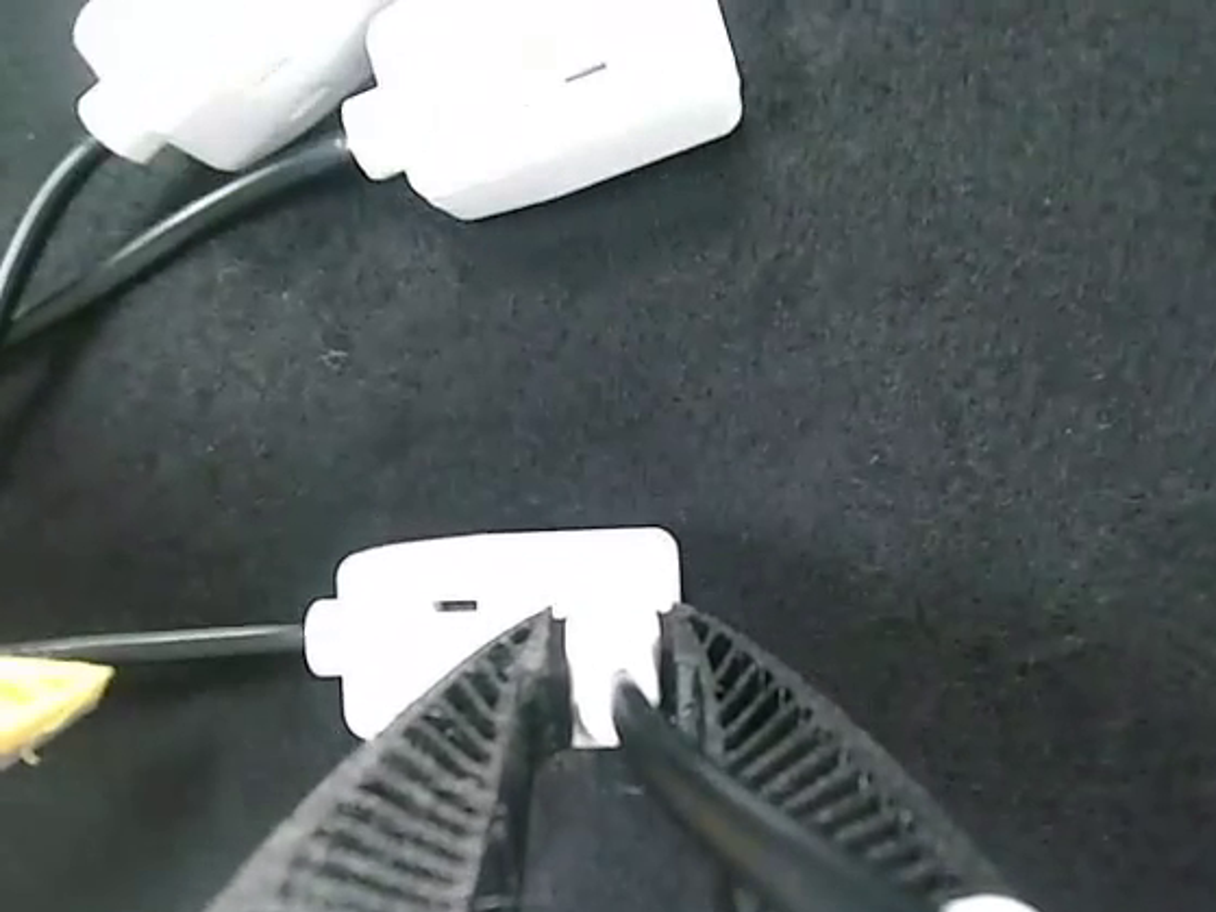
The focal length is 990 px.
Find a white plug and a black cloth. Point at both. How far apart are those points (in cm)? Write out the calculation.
White plug: at (514, 103), depth ≈ 13.9 cm
Black cloth: at (910, 347), depth ≈ 15.5 cm
Offset across the image ≈ 6.7 cm
Depth offset = 15.5 − 13.9 = 1.6 cm
Distance = √(offset across the image² + depth offset²) = √(6.7² + 1.6²) = 6.9 cm
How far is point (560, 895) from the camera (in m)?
0.160
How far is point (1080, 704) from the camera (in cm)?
15.3
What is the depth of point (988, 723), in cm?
15.4
